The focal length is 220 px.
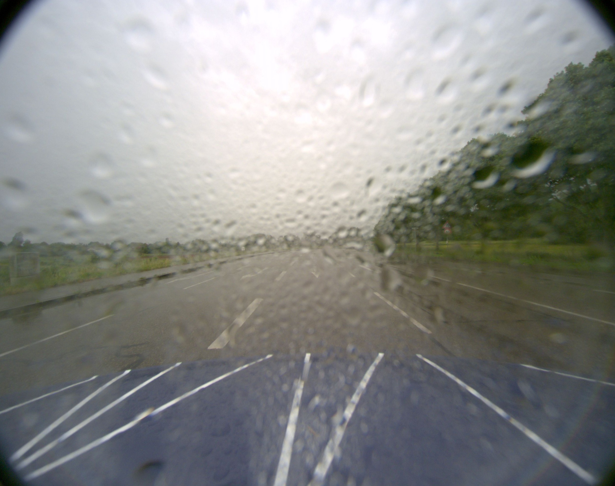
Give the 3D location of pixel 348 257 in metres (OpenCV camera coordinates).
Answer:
(4.40, 1.33, 23.70)

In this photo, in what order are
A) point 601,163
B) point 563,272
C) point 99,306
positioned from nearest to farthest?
point 99,306, point 563,272, point 601,163

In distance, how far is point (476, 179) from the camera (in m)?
20.0

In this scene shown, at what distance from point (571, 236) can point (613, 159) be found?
45953 millimetres

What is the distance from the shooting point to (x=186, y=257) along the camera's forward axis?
21696mm

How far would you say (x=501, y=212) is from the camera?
20642 mm

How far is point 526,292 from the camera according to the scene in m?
6.79

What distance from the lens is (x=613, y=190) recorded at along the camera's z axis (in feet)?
41.1

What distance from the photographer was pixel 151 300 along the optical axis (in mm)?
7248

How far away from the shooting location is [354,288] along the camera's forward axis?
776 centimetres

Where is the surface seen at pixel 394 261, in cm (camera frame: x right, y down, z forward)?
(743, 136, 1869)

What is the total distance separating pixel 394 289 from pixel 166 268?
15045 millimetres

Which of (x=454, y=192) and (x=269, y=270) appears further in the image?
(x=454, y=192)

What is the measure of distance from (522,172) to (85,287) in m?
24.7

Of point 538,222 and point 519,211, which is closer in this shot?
point 519,211

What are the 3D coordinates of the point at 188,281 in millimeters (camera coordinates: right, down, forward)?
(-5938, 1792, 10671)

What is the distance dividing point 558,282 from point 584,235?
4920cm

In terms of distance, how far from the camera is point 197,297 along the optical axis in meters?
7.32

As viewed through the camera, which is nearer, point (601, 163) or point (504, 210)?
point (601, 163)

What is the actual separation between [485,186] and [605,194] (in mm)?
7570

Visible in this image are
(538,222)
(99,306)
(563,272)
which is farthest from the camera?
(538,222)

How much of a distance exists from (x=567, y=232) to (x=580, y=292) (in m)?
54.7

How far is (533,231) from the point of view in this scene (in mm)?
74608
